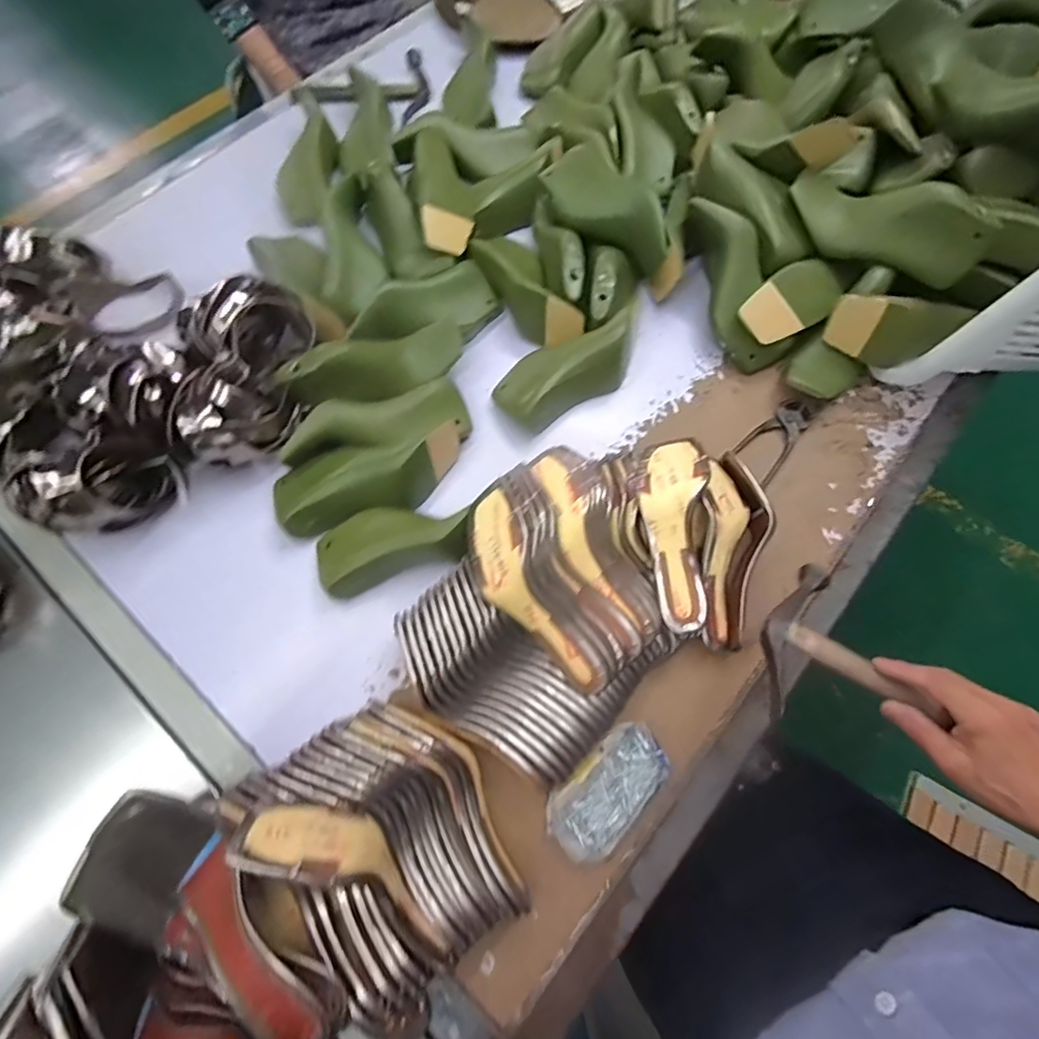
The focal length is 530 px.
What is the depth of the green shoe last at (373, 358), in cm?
64.7
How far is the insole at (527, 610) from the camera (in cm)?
50.8
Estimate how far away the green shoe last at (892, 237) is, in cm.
63.6
